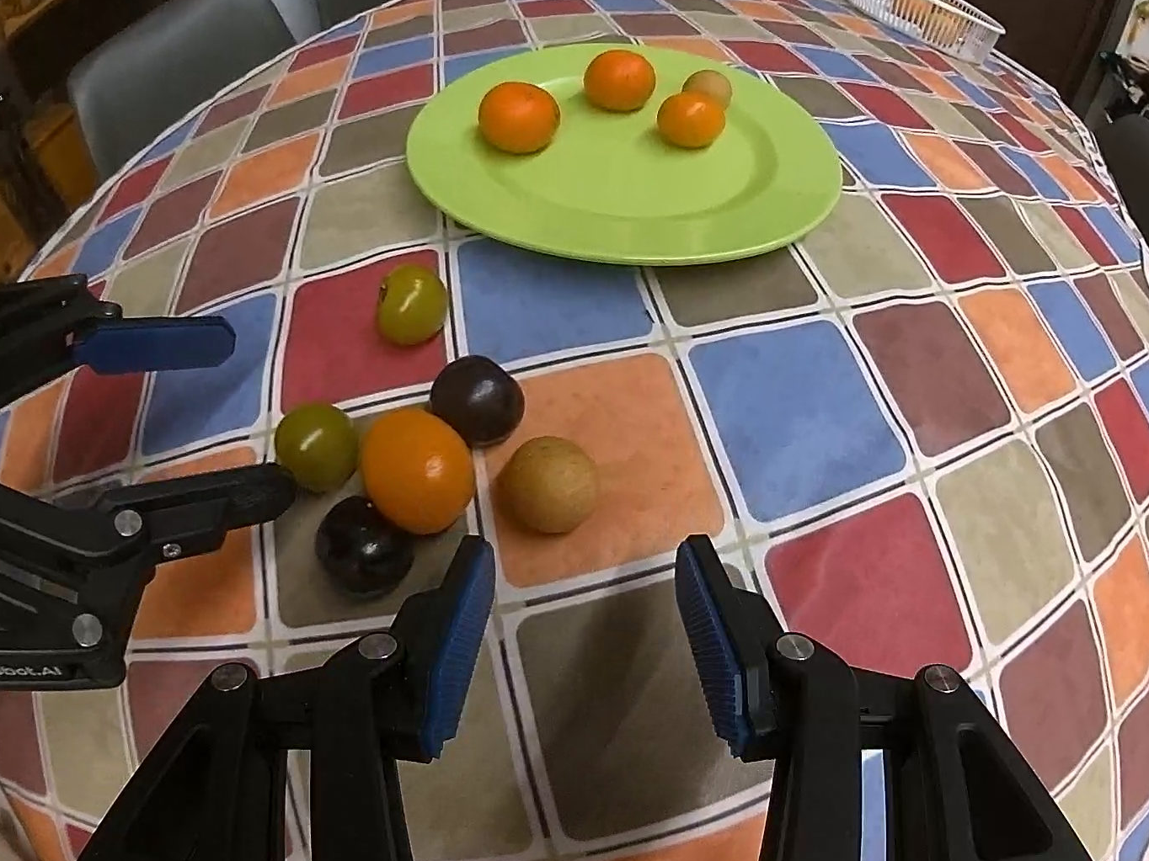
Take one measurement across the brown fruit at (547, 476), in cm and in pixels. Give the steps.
True size ≈ 2.8 cm
Opposite edges: (547, 435), (547, 536)
Size in the image = 536 - 435 = 101 px
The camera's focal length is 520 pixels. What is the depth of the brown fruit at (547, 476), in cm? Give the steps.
Distance = focal length * true size / size in the image = 520 * 2.8 / 101 = 14.4 cm
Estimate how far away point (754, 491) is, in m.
0.159
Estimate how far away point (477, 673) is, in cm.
13.0
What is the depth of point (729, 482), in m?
0.160
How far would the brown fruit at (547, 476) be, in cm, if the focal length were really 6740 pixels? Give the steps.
Distance = focal length * true size / size in the image = 6740 * 2.8 / 101 = 186.9 cm
